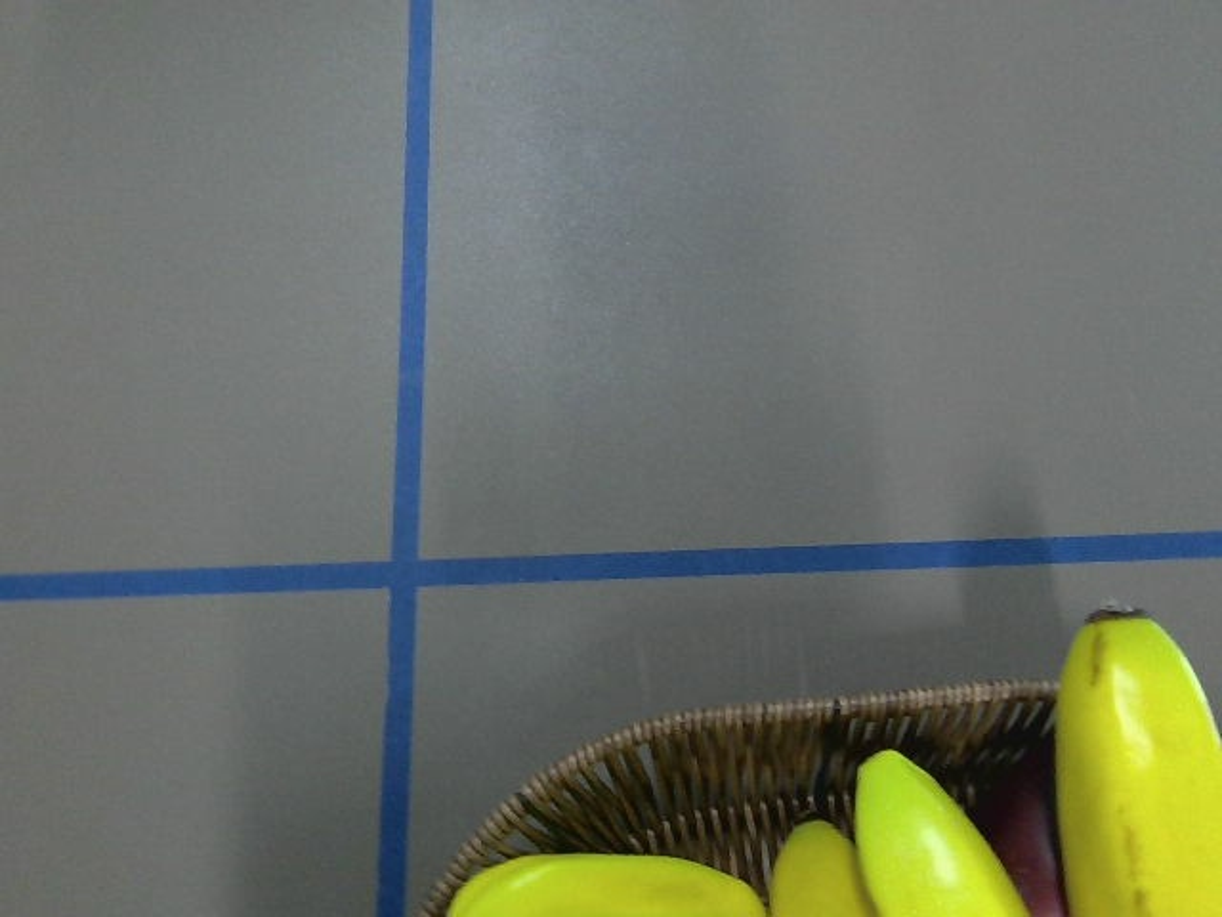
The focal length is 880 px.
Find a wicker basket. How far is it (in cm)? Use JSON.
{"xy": [711, 788], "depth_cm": 29.7}
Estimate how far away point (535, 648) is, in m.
0.33
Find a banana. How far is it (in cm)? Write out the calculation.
Location: (927, 860)
Endpoints: (866, 884), (970, 824)
Size in pixels = sqrt((970 - 866)^2 + (884 - 824)^2) = 120 px
Real size: about 3.3 cm
Depth = focal length * real size / size in pixels = 880 * 3.3 / 120 = 24.2 cm
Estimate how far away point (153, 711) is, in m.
0.32
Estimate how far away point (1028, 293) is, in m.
0.36
